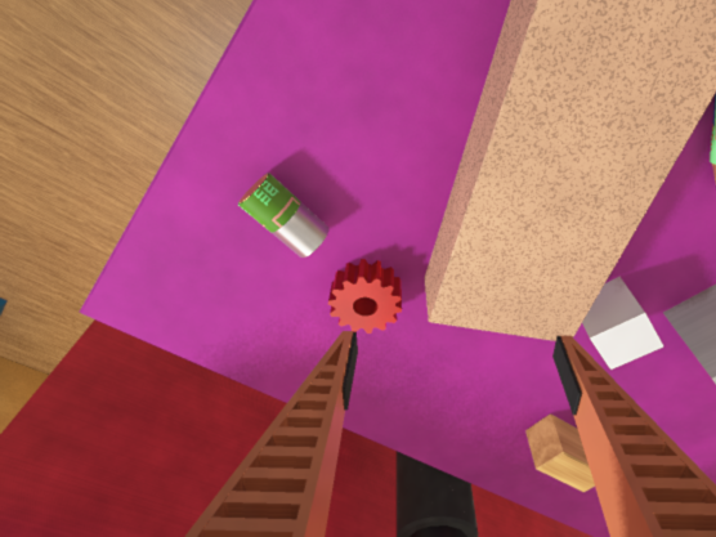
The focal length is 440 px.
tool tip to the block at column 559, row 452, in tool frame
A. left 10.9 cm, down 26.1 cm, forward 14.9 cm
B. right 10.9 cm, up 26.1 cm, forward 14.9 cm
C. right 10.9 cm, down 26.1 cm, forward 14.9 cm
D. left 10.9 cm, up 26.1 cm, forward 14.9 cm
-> C
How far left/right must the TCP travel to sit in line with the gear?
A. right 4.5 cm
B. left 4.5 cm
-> B
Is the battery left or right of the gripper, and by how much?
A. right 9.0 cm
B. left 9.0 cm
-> B
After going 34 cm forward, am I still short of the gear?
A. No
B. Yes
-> A
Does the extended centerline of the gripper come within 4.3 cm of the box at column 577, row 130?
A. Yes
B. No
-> B
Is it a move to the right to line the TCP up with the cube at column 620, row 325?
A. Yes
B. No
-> A
